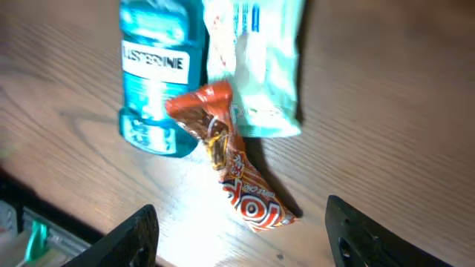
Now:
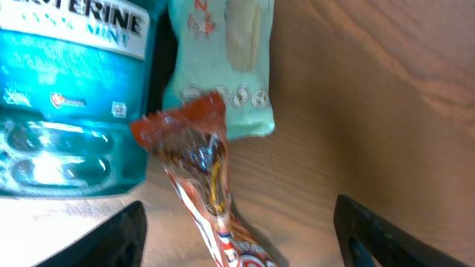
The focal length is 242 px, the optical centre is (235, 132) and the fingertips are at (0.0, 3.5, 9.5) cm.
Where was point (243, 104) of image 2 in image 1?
[258, 115]
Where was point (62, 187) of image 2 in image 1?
[152, 150]
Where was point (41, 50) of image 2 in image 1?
[139, 83]
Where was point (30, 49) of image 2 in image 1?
[135, 83]
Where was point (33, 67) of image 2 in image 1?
[137, 92]
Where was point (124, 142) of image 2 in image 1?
[175, 132]
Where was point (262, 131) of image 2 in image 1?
[284, 135]
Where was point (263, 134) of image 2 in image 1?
[285, 136]
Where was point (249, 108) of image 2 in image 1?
[264, 118]
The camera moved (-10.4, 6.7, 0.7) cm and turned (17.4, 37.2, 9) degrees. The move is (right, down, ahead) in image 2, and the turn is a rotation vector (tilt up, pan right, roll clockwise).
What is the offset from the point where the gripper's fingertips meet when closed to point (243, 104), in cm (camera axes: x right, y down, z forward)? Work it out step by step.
Same point in image 1: (258, 115)
Lens distortion: small
With the camera's turn undone = (258, 115) rotated by (-17.4, -37.2, -9) degrees = (86, 206)
Disparity in x = 86 - 243 = -157 px
Pixels from centre = 86 - 235 = -149 px
Depth = (focal length * move right - pixels from centre * move ahead) / disparity = (242 * (-10.4) - (-149) * 0.7) / (-157) = (-2516.8 - (-104.3)) / (-157) = -2412.5 / (-157) = 15.4 cm
Right of the camera = (x - centre x) * depth / focal length = (243 - 235) * 15.4 / 242 = 0.5 cm
Down from the camera = (y - centre y) * depth / focal length = (104 - 132) * 15.4 / 242 = -1.8 cm
Offset = (right, down, depth) - fingertips = (0.5, -1.8, 15.4) - (0.0, 3.5, 9.5) = (0.5, -5.3, 5.9) cm
Between the fingers? no
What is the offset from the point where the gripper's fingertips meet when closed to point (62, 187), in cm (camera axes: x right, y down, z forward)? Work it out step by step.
Same point in image 1: (152, 150)
Lens distortion: small
With the camera's turn undone = (152, 150) rotated by (-17.4, -37.2, -9) degrees = (-143, 322)
Disparity in x = -143 - 62 = -205 px
Pixels from centre = -143 - 235 = -378 px
Depth = (focal length * move right - pixels from centre * move ahead) / disparity = (242 * (-10.4) - (-378) * 0.7) / (-205) = (-2516.8 - (-264.6)) / (-205) = -2252.2 / (-205) = 11.0 cm
Right of the camera = (x - centre x) * depth / focal length = (62 - 235) * 11.0 / 242 = -7.9 cm
Down from the camera = (y - centre y) * depth / focal length = (187 - 132) * 11.0 / 242 = 2.5 cm
Offset = (right, down, depth) - fingertips = (-7.9, 2.5, 11.0) - (0.0, 3.5, 9.5) = (-7.9, -1.0, 1.5) cm
Between the fingers? no
